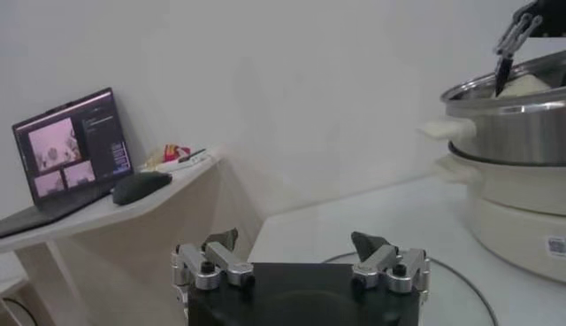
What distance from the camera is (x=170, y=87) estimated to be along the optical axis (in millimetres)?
744

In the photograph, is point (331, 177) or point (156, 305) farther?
point (156, 305)

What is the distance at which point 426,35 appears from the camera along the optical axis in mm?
629

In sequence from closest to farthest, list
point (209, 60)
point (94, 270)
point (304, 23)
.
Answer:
point (304, 23), point (209, 60), point (94, 270)

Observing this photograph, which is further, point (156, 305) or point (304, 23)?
point (156, 305)

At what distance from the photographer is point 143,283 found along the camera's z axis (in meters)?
0.909

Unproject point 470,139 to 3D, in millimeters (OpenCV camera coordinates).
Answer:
(225, -30, 348)

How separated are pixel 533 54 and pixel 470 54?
4.71 inches

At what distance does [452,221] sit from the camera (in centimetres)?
49.8

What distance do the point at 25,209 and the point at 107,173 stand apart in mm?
274

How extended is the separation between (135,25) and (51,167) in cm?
46.9

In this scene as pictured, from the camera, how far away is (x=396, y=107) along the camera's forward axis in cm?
67.6

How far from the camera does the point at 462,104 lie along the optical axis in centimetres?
34.7

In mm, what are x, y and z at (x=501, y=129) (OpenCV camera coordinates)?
(235, -37, 311)

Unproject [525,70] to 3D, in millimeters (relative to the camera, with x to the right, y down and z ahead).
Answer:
(375, -145, 447)

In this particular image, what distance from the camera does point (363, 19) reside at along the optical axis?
639 millimetres

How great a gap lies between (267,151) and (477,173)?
1.586ft

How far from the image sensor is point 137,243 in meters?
0.872

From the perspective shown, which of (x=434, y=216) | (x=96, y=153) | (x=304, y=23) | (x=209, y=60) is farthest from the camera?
(x=96, y=153)

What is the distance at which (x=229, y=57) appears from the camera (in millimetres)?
703

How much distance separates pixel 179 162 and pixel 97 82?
0.333 meters

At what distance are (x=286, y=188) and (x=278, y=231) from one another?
0.127m
